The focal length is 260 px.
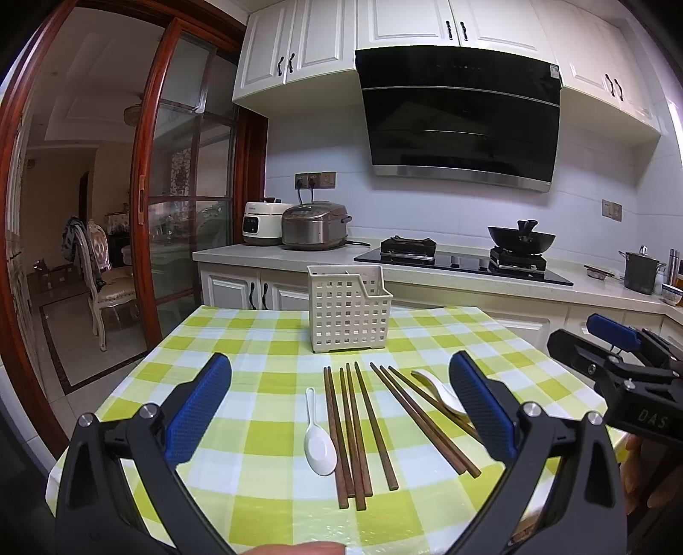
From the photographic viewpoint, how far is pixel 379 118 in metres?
1.014

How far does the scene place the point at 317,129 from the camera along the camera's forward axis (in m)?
1.362

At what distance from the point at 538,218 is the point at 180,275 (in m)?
1.892

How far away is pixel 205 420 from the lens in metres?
0.081

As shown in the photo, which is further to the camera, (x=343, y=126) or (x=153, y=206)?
(x=343, y=126)

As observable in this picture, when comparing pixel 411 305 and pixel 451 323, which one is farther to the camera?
pixel 411 305

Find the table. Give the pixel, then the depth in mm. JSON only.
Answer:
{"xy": [265, 342], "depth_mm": 505}

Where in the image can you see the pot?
(639, 273)

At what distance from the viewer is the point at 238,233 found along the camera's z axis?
5.035 ft

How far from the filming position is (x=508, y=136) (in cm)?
84.7

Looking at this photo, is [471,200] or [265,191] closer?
[471,200]

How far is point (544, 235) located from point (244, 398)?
3.390 feet

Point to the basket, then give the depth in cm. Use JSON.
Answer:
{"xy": [348, 310], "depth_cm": 45.9}

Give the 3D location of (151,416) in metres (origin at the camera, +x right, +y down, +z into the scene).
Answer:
(-0.061, 0.044, 0.060)

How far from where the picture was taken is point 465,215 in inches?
46.84

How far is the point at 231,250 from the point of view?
1.171 meters

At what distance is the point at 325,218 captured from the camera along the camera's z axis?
43.19 inches

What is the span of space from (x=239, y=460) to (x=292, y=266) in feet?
2.393

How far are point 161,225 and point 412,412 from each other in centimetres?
129.4

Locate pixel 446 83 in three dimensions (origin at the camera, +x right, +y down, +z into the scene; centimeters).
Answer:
(43.5, -81.5, 79.5)
